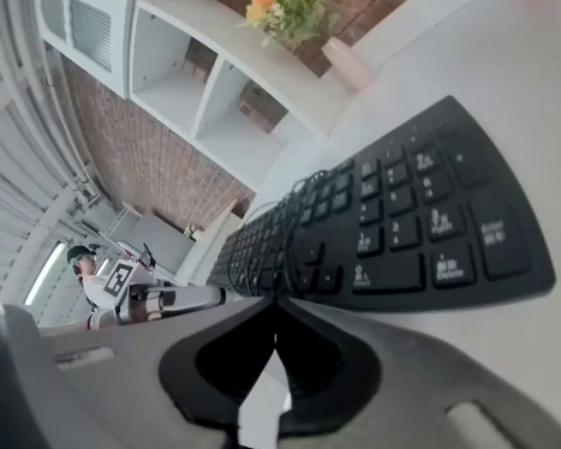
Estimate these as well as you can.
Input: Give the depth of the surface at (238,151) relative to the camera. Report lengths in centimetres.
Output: Around 51.9 cm.
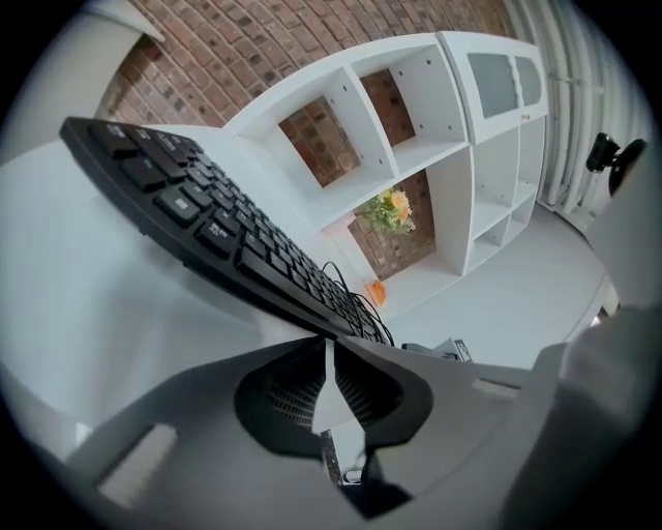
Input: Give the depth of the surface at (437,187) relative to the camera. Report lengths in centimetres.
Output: Around 55.1 cm.
